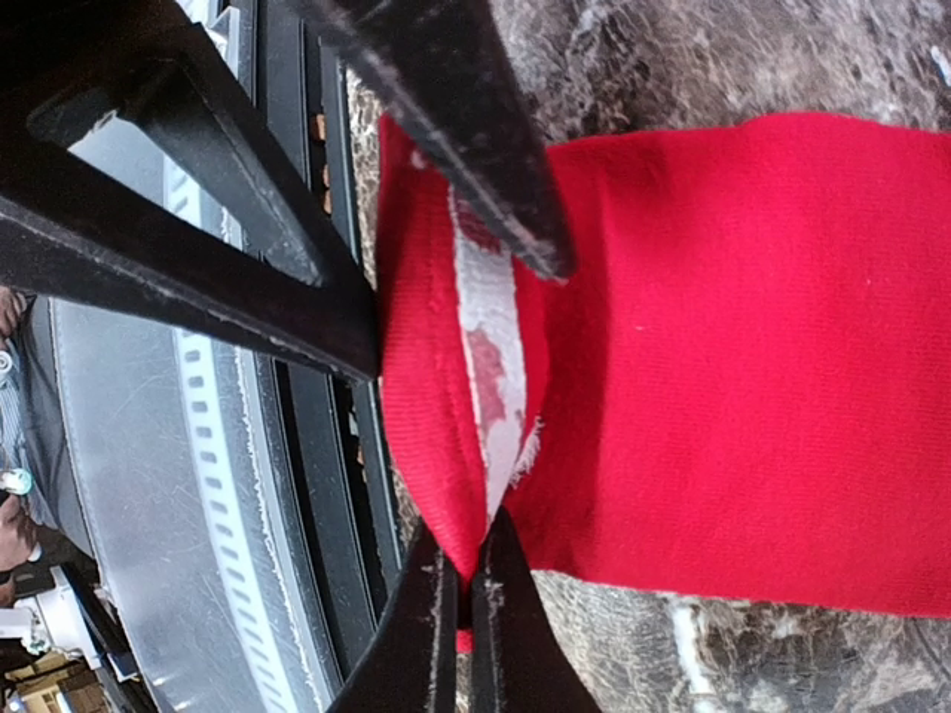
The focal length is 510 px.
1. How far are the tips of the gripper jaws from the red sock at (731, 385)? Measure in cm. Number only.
4.9
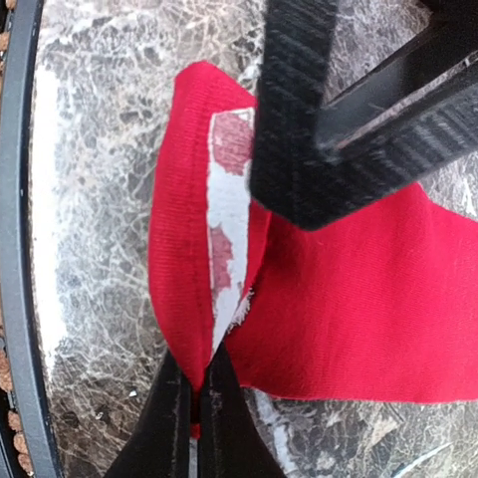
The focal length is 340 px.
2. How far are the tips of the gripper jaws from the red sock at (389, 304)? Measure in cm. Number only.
7.4
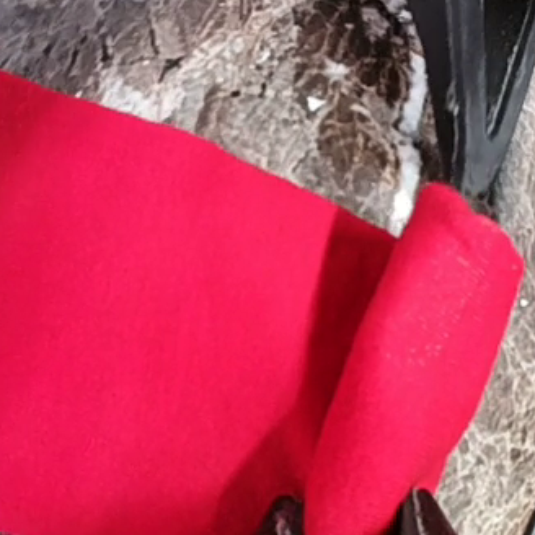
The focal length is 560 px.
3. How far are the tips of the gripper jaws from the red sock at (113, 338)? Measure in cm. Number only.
5.2
